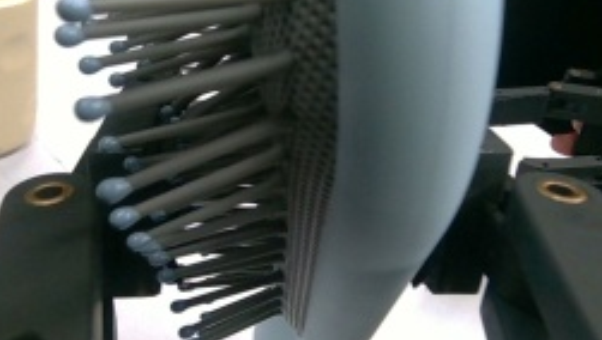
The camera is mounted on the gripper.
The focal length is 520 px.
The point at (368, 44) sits 5.4 centimeters from the camera.
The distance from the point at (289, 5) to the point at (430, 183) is 2.7 centimeters.
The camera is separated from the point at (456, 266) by 9.6 centimeters.
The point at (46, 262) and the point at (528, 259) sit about 6.6 centimeters from each other.
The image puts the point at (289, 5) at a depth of 6.3 centimeters.
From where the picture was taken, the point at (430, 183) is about 6.3 centimeters away.
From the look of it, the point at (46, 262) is 6.5 centimeters from the camera.
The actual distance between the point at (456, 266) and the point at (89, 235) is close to 6.3 centimeters.
